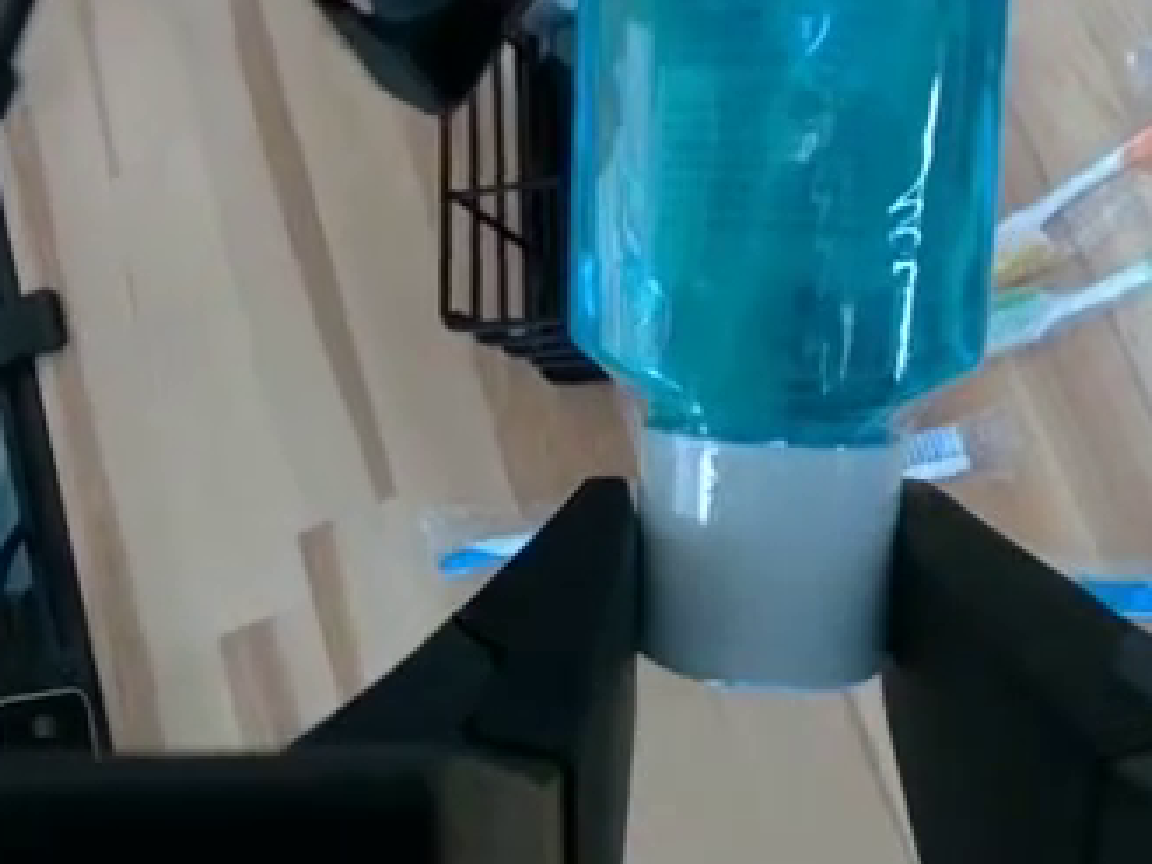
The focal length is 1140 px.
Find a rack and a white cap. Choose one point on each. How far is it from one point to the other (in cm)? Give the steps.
Rack: at (512, 225), depth ≈ 42.4 cm
White cap: at (761, 557), depth ≈ 8.8 cm
Gap in the image plane ≈ 8.2 cm
Depth gap = 42.4 - 8.8 = 33.6 cm
Distance = √(gap in the image plane² + depth gap²) = √(8.2² + 33.6²) = 34.6 cm
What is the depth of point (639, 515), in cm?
9.5
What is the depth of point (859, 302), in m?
0.09
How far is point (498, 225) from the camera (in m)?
0.41
